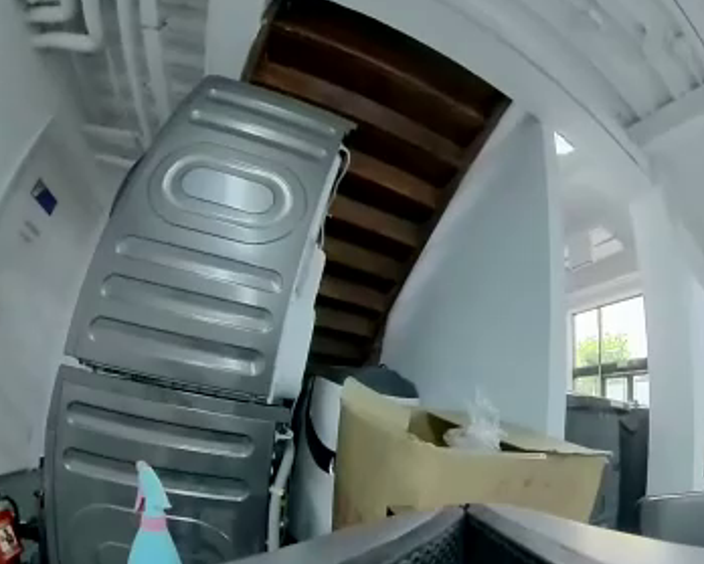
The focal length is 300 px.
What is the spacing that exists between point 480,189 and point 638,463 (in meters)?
1.79

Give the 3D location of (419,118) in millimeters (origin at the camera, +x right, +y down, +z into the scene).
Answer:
(312, -892, 1604)

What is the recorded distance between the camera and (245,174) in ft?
2.63

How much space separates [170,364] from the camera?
62.2 cm

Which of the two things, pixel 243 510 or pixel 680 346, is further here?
pixel 680 346

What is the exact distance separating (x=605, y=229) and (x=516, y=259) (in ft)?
5.82

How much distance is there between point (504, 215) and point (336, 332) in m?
1.42

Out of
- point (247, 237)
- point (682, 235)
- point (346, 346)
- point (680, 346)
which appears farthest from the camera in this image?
point (346, 346)

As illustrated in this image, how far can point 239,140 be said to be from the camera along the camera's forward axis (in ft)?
2.72

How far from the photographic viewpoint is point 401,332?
2.19 metres

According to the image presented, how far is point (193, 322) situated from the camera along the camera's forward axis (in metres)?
0.66

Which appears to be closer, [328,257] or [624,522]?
[624,522]

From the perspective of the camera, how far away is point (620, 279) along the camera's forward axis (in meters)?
2.51

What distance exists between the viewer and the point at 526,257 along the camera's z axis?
1.11 m

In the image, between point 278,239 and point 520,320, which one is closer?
point 278,239

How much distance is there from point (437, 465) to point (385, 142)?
5.242 ft

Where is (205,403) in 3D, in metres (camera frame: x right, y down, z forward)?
(-0.315, 0.231, 0.609)

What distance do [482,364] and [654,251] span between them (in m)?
1.25

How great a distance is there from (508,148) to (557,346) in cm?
117.0

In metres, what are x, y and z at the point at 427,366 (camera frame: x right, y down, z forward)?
(0.414, 0.473, 1.640)

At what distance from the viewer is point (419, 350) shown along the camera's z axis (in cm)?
180.7

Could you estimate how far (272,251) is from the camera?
0.76 metres

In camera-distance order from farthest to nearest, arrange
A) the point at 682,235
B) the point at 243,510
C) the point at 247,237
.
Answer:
the point at 682,235, the point at 247,237, the point at 243,510
